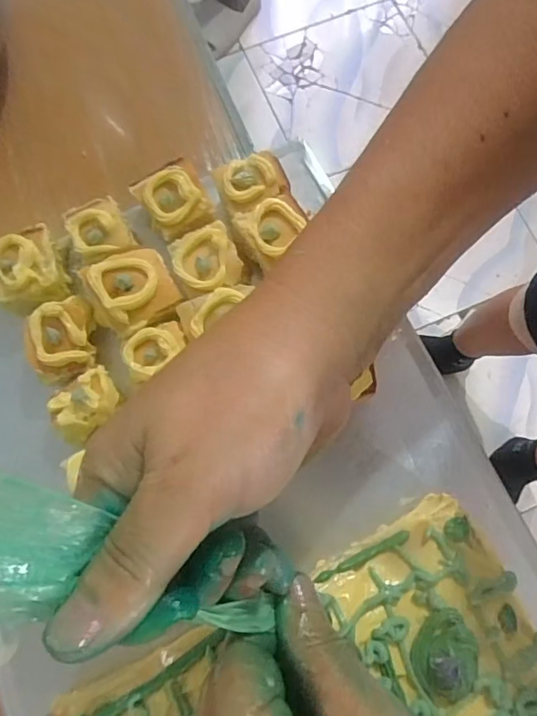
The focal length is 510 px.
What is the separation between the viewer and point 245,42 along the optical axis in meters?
1.245

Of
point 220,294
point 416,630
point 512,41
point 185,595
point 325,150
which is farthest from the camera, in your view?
point 325,150

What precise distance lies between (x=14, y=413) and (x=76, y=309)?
0.072 m

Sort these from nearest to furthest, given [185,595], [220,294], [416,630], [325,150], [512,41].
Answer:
[185,595], [512,41], [416,630], [220,294], [325,150]

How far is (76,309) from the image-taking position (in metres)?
0.262

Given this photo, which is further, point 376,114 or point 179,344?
point 376,114

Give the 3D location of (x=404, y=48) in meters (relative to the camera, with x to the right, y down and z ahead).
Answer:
(0.333, -0.760, 1.219)

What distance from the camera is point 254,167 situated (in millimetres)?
266

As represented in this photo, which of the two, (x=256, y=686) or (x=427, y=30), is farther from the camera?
(x=427, y=30)

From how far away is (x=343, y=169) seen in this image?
115.9 cm

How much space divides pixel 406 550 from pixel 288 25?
1371 mm

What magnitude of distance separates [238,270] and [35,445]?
144mm

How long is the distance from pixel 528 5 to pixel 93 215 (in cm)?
20.9

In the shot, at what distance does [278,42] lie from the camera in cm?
124.1

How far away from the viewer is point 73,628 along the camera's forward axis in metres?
0.126

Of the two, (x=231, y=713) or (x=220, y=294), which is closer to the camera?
(x=231, y=713)

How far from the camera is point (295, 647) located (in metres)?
0.166

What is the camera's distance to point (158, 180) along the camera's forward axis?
0.268 meters

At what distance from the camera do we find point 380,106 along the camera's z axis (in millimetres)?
1179

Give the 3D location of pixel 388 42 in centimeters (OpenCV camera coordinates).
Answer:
(29.7, -78.3, 123.1)

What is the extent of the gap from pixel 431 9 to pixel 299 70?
0.368 metres

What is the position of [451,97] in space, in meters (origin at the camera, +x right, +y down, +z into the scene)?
(0.061, -0.088, 0.167)

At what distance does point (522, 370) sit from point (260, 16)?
105.8cm
